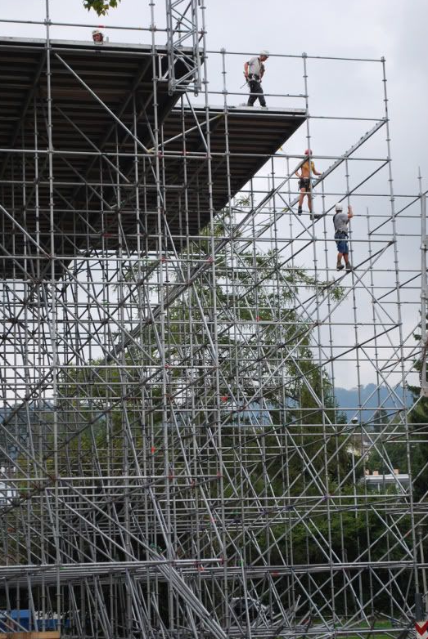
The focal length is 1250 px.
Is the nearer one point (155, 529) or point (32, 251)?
point (155, 529)

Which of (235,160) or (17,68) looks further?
(235,160)

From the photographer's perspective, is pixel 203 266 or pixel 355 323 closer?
pixel 203 266

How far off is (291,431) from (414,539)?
1427cm

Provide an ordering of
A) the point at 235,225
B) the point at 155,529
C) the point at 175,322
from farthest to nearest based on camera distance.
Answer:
the point at 235,225, the point at 175,322, the point at 155,529

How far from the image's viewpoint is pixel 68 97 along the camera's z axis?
21.1 metres

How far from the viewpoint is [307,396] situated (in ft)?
138

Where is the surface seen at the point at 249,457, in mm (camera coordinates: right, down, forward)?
(995, 3901, 35441)

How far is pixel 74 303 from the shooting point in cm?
2386

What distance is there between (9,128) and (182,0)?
3.89 m

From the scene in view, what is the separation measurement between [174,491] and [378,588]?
16.2 m

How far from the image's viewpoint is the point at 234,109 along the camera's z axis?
22.6 metres

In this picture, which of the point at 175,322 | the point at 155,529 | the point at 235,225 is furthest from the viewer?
the point at 235,225

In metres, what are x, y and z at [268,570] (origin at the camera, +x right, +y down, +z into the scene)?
(1.08, 5.02, 24.99)

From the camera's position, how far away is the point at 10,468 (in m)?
24.1

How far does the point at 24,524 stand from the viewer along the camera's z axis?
74.6 feet

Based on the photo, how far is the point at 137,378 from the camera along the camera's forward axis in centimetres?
2455

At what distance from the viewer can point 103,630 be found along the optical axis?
79.6 feet

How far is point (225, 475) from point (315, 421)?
1188cm

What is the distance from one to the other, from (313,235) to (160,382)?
17.2 feet

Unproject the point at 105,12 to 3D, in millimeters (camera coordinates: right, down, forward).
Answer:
(-1125, -3176, 12943)

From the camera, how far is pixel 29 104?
21167mm

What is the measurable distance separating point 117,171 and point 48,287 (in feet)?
23.7
